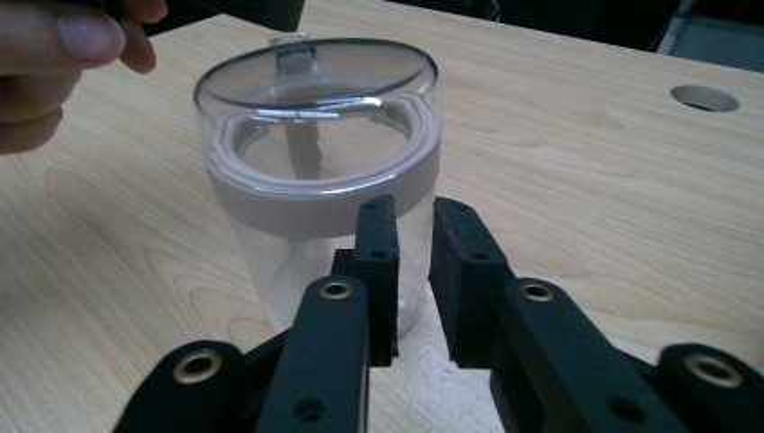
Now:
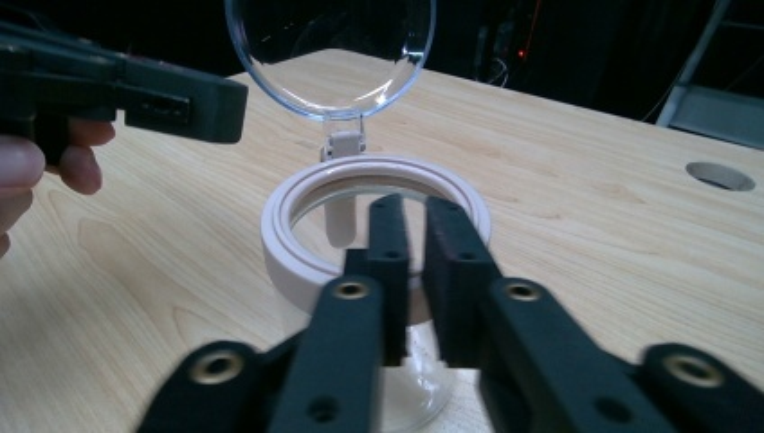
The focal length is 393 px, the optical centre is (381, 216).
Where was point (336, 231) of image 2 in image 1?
[293, 157]
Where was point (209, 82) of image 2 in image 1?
moved
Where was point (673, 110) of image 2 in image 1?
[671, 44]
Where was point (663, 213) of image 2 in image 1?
[643, 137]
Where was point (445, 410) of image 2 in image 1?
[413, 329]
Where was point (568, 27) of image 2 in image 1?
out of view
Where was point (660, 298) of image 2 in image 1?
[632, 217]
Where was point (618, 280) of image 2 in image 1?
[592, 202]
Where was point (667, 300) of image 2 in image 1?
[639, 219]
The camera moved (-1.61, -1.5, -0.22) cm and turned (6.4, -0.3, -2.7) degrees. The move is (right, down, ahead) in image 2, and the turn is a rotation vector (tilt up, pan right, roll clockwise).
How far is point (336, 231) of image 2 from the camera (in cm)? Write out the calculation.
Match in image 1: (293, 157)
Lens distortion: small
Without the rotation = (293, 157) rotated by (-6.4, 0.3, 2.7) degrees = (298, 197)
Disparity in x = 298 - 336 = -38 px
Pixels from centre = 298 - 381 = -83 px
Depth = (focal length × move right - pixels from centre × move ahead) / disparity = (393 × (-1.61) - (-83) × (-0.22)) / (-38) = (-632.73 - 18.26) / (-38) = -650.99 / (-38) = 17.1 cm
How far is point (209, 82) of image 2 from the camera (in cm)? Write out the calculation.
Match in image 1: it moved, so can't triangulate
Estimated depth ≈ 14.0 cm
